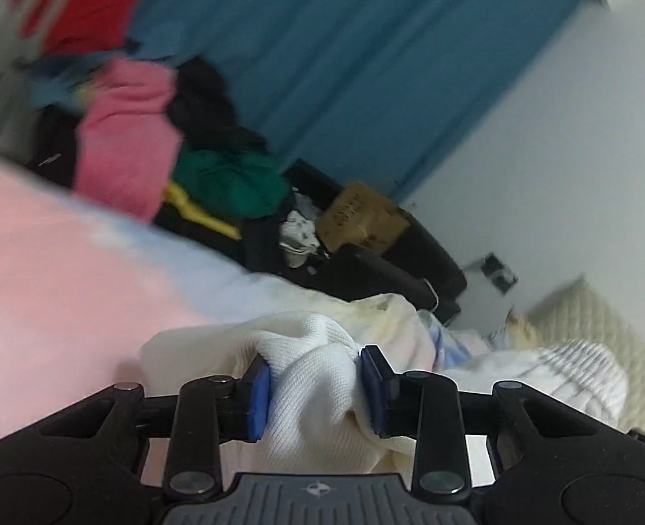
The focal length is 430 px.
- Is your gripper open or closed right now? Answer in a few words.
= Partly open, with fabric between the fingers
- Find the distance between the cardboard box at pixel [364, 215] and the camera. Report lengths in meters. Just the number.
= 1.71
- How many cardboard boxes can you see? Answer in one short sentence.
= There is one cardboard box.
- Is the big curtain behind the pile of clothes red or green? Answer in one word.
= Blue
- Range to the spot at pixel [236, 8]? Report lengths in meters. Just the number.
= 1.39
